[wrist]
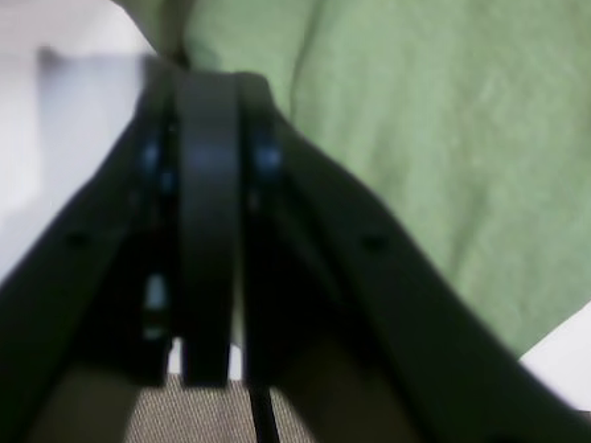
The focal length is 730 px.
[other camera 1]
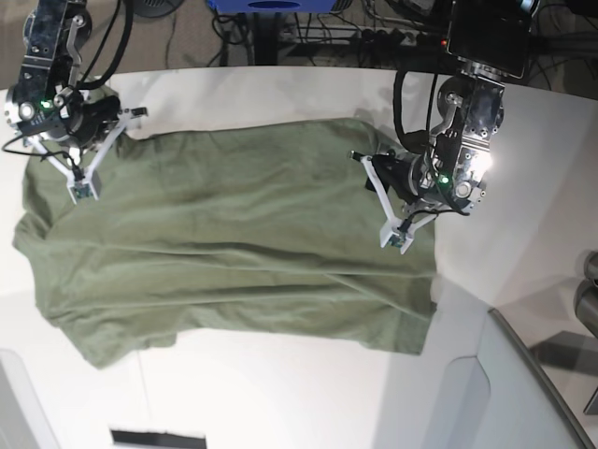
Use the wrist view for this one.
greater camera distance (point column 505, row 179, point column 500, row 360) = Point column 505, row 179.
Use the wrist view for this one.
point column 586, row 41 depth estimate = 171 mm.
